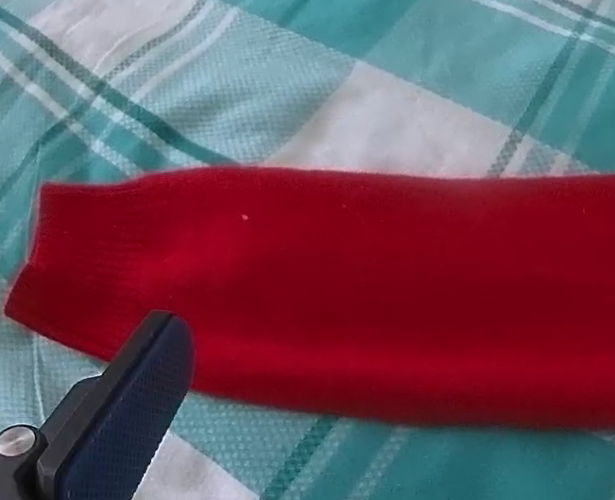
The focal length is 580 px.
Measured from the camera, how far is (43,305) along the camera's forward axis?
0.209 metres

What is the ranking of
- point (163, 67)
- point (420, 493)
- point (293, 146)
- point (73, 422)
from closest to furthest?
point (73, 422) < point (420, 493) < point (293, 146) < point (163, 67)

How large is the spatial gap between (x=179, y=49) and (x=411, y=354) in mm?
178

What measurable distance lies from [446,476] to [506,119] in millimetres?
147

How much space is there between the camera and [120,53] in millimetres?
268

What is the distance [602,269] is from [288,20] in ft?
0.604

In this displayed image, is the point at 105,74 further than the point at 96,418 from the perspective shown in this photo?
Yes

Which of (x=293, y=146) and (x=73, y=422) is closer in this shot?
(x=73, y=422)

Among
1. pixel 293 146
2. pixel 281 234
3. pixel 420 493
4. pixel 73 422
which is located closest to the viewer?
pixel 73 422

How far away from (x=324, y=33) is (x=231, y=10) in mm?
52

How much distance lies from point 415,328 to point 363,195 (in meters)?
0.054

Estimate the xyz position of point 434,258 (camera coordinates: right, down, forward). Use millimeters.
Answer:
(44, 3, 203)

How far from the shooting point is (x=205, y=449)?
183 mm

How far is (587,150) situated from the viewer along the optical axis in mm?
220

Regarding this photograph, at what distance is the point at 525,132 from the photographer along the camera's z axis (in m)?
0.227

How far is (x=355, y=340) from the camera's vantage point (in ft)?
0.632

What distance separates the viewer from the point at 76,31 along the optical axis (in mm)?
278

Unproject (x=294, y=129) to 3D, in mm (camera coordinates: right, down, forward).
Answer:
(-6, -50, 239)

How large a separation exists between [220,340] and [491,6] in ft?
0.669

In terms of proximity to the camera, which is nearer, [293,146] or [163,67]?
[293,146]

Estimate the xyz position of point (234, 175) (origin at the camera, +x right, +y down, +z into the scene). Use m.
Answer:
(-0.028, -0.028, 0.222)

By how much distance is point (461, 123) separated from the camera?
233mm

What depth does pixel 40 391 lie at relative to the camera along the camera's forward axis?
19.4 cm
